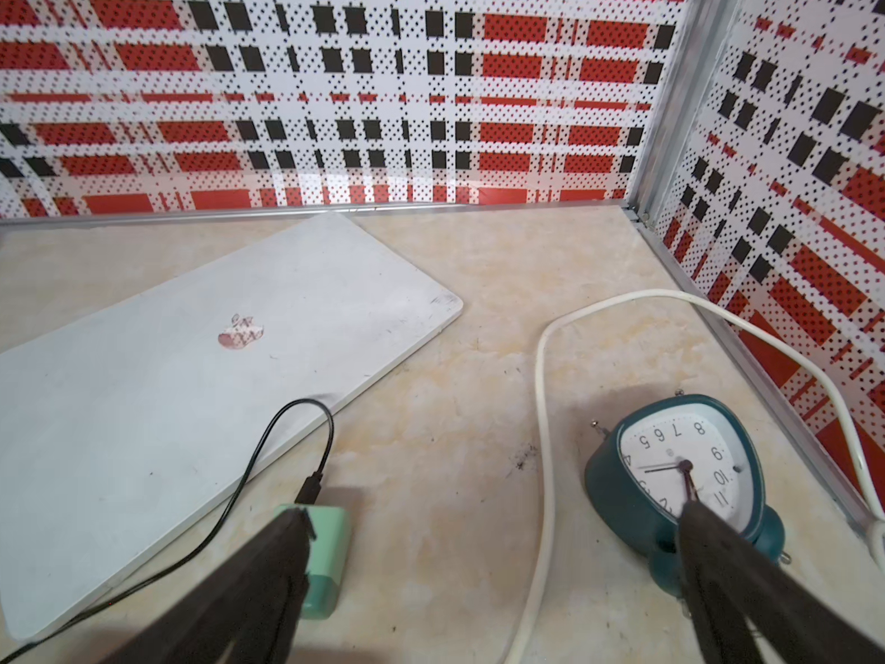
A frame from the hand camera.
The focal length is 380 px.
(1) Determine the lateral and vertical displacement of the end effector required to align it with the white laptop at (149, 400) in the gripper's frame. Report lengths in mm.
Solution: left: 235 mm; down: 72 mm
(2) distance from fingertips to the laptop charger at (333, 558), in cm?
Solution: 14.5 cm
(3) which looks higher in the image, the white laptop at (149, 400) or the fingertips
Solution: the white laptop at (149, 400)
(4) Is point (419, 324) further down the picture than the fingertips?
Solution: no
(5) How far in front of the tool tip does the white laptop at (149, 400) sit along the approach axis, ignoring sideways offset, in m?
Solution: 0.145 m
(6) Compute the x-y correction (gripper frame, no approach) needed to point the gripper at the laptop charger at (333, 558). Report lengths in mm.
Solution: left: 82 mm; down: 102 mm
